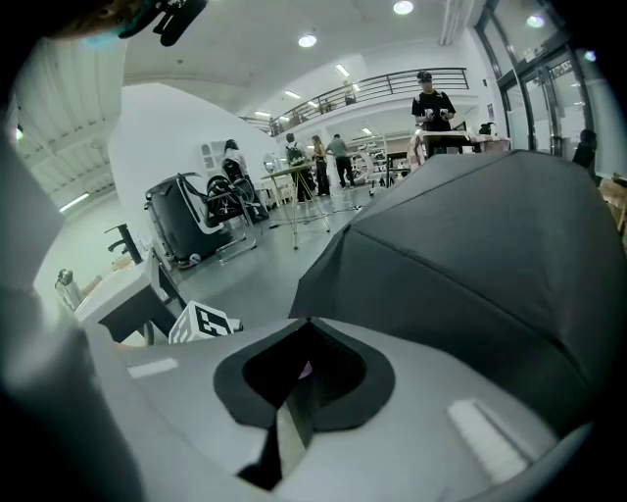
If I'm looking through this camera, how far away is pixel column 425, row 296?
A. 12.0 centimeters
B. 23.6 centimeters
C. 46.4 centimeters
A
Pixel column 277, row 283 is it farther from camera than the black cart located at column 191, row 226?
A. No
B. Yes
A
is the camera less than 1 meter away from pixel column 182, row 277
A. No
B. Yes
A
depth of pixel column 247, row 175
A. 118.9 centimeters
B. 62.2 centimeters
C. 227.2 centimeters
C
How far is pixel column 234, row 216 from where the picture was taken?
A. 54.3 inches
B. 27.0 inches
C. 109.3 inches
A
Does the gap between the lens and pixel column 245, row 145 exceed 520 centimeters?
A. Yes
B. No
B
